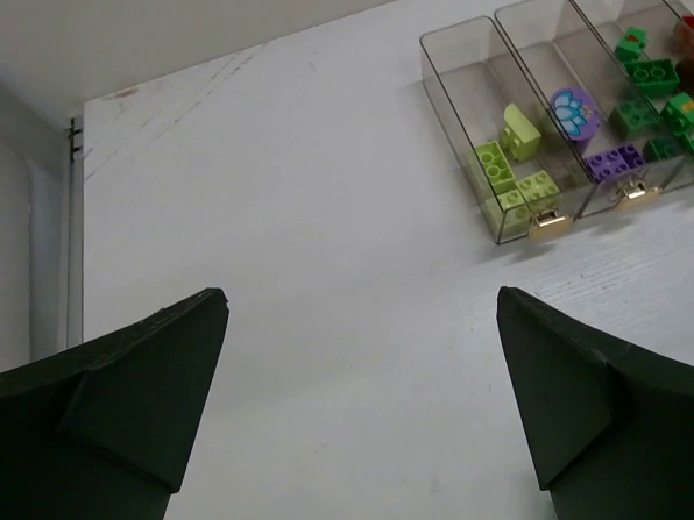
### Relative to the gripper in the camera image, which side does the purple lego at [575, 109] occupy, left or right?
right

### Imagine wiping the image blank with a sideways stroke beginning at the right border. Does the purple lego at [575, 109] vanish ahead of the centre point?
yes

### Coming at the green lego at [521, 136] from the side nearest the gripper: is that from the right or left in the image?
left

